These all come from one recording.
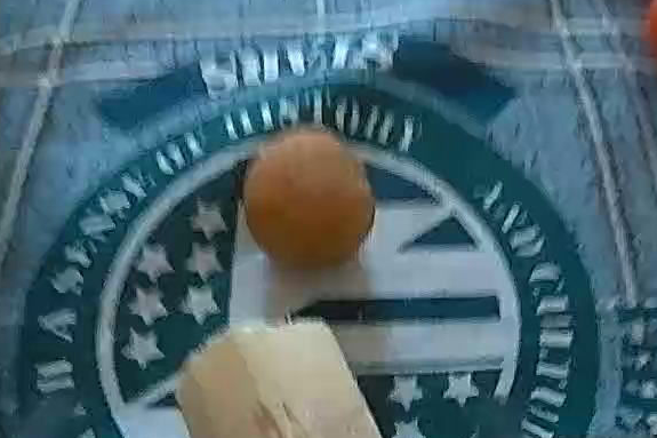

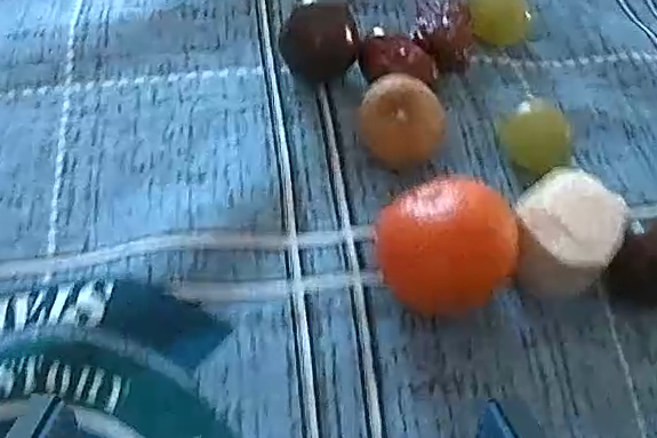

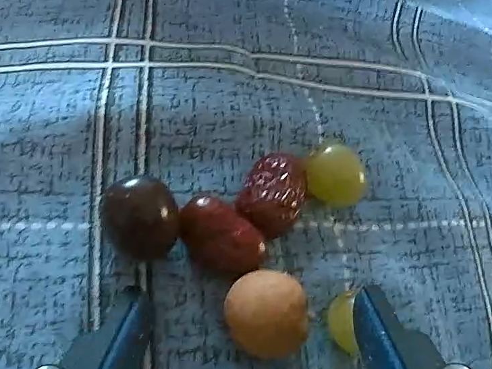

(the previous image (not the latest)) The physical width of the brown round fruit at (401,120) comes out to 1 in.
